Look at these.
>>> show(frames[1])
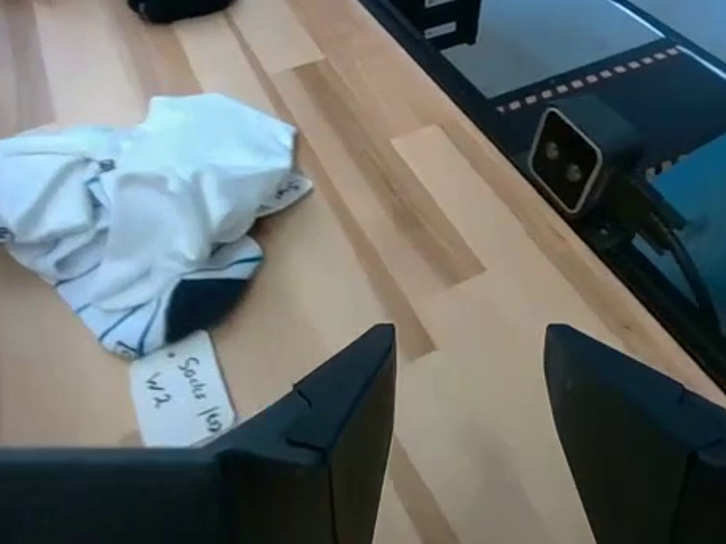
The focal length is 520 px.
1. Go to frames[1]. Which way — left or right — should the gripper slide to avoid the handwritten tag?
right
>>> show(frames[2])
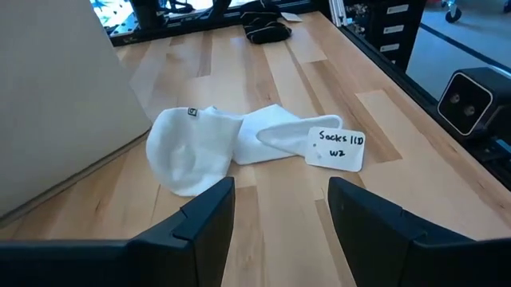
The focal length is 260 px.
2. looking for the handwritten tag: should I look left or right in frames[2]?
right
